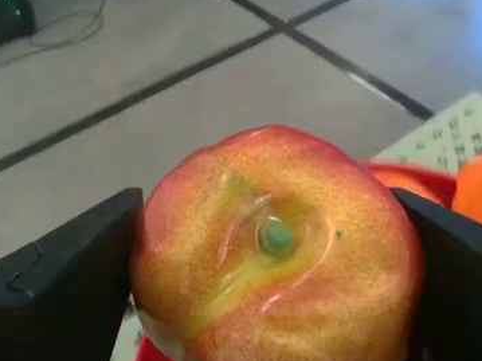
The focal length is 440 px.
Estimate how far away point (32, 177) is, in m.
1.757
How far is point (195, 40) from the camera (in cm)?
236.4
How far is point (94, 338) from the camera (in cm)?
7.6
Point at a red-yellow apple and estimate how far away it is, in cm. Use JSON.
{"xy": [277, 254], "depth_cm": 8.0}
